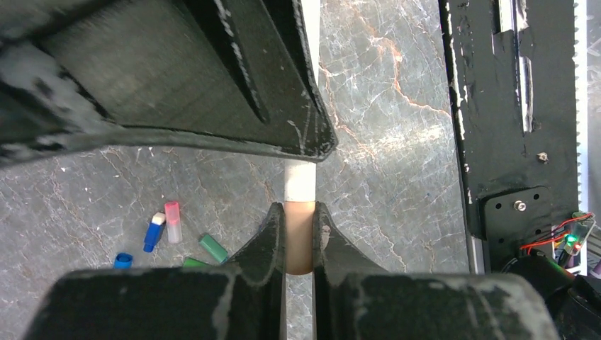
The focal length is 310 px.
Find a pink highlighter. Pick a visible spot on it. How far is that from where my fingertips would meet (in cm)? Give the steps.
Where the fingertips would meet: at (301, 209), depth ≈ 14.9 cm
Pink highlighter: at (171, 205), depth ≈ 29.0 cm
Forward = object depth - fingertip depth = 29.0 - 14.9 = 14.1 cm
Right of the fingertips ≈ -12.5 cm
Down from the fingertips ≈ 1.5 cm
Straight-line distance = √(forward² + right² + down²) = √(14.1² + (-12.5)² + 1.5²) = 18.9 cm
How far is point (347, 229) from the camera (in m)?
0.316
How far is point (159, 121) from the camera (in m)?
0.073
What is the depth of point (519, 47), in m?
0.280
